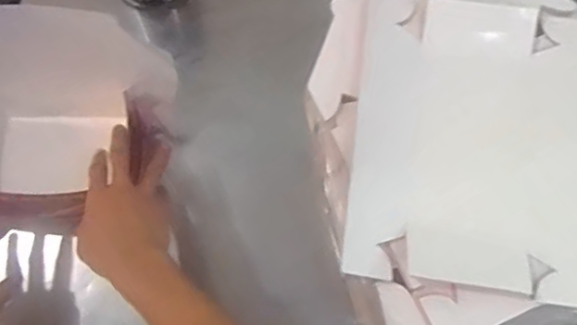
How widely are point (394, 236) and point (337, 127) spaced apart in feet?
0.391

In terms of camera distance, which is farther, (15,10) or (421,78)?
(421,78)

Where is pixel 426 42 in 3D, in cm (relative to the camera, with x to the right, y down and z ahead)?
(14.0, -12.2, 64.0)

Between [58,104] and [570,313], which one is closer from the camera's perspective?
[570,313]

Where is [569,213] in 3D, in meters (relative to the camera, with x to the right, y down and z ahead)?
(0.263, 0.048, 0.599)

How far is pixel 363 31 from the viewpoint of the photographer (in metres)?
0.637

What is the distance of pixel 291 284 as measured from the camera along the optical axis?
732 mm

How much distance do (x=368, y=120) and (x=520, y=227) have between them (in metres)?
0.175

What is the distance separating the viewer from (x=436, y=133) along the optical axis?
2.083 ft

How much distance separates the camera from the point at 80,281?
720 mm

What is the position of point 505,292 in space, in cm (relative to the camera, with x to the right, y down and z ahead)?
(19.3, 11.5, 56.6)

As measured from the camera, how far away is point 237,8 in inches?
38.92

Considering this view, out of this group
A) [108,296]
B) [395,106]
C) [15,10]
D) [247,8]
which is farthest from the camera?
[247,8]

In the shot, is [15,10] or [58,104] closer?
[15,10]

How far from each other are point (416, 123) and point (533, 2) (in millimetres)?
176

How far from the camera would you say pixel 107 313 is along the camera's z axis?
0.704m

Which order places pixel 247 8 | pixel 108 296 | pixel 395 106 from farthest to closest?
pixel 247 8, pixel 108 296, pixel 395 106

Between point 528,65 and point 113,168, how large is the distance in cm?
43.0

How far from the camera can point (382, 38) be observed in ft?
2.097

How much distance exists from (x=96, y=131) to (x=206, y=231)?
178mm

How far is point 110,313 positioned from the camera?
70.4 cm

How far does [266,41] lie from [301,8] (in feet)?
0.258

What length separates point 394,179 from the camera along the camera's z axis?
608 mm
